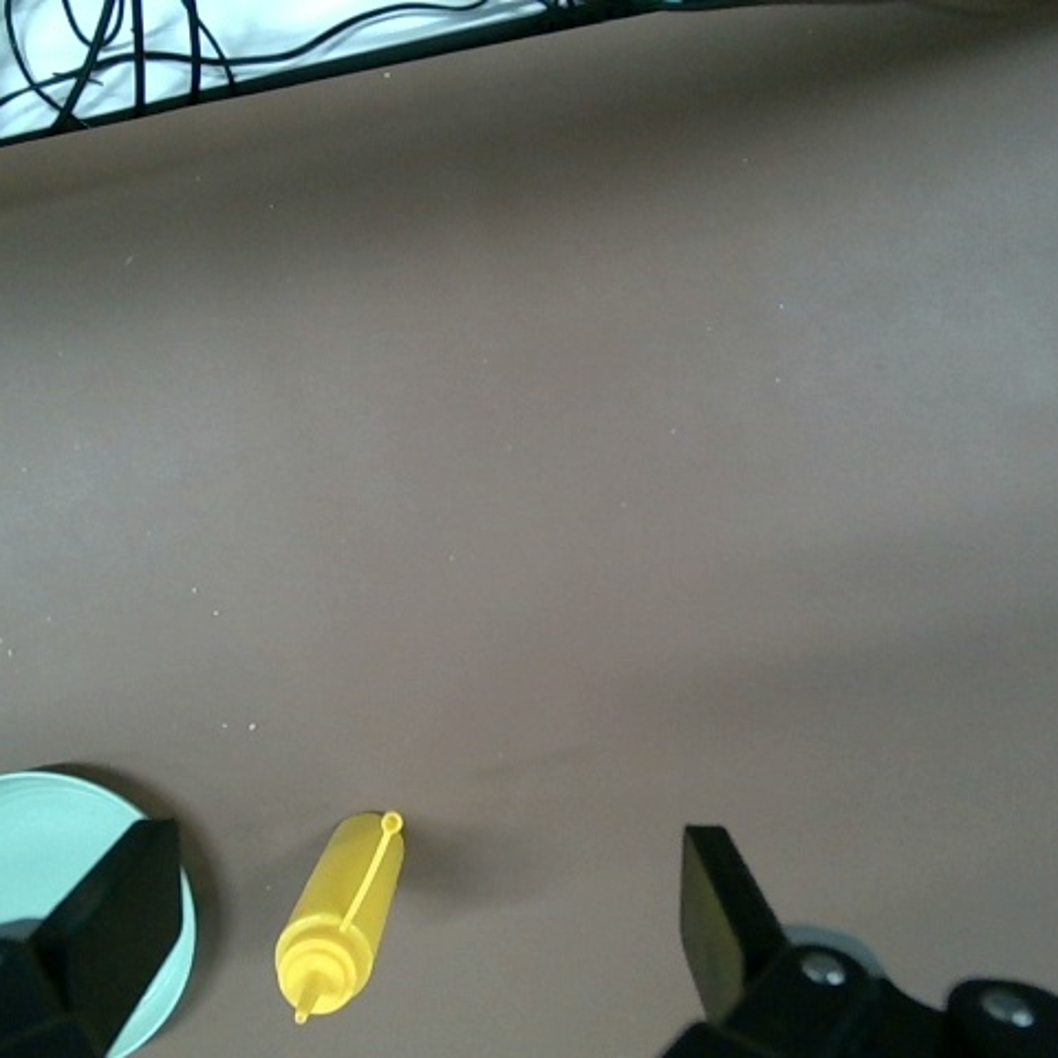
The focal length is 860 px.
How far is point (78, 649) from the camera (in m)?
0.548
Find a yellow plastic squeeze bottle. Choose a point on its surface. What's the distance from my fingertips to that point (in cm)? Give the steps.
Where the fingertips would meet: at (440, 843), depth ≈ 16.4 cm
Yellow plastic squeeze bottle: at (327, 946), depth ≈ 40.3 cm
Forward = object depth − fingertip depth = 40.3 − 16.4 = 23.9 cm
Right of the fingertips ≈ -7.0 cm
Down from the fingertips ≈ 13.7 cm
Distance = √(forward² + right² + down²) = √(23.9² + (-7.0)² + 13.7²) = 28.4 cm
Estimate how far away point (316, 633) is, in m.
0.545
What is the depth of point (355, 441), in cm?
53.9
